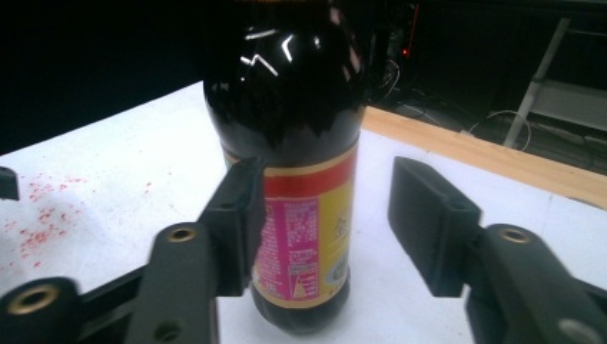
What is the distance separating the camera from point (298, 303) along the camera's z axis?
0.551ft

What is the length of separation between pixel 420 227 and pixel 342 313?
142 millimetres

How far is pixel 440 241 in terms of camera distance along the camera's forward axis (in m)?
0.07

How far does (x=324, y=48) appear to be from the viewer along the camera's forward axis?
10.2cm

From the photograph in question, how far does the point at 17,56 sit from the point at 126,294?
0.96m

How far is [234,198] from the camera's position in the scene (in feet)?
0.24

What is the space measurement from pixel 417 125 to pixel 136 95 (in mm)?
893

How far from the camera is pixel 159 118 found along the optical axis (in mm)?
435

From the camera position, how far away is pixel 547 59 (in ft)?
3.99

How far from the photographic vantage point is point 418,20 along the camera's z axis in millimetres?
1685

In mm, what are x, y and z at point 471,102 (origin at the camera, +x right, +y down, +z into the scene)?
(883, -359, 1576)

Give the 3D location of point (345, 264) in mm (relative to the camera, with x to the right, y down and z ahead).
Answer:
(26, 52, 173)

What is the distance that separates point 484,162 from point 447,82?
150.8 cm

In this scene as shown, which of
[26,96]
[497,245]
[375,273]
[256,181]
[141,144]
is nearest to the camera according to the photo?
[497,245]

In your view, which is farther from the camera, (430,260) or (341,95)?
(341,95)

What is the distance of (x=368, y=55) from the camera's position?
1468 millimetres

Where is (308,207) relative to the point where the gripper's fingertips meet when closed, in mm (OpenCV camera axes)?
(-5, 11, 19)

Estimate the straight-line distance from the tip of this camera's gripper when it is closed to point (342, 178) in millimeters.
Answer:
22

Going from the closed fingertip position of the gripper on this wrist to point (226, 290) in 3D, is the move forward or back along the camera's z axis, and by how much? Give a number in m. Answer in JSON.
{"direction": "back", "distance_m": 0.035}

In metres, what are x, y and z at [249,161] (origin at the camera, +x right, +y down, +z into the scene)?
(-0.016, -0.003, 0.098)

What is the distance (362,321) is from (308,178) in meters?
0.13

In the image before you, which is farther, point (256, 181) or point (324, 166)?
point (324, 166)

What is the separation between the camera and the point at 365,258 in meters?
0.24

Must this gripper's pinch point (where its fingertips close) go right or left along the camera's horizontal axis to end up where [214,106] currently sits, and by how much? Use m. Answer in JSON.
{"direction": "left", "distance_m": 0.041}

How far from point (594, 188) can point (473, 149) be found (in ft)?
0.39

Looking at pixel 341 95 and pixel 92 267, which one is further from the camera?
pixel 92 267

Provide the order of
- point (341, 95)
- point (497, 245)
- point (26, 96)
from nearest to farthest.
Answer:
point (497, 245) < point (341, 95) < point (26, 96)
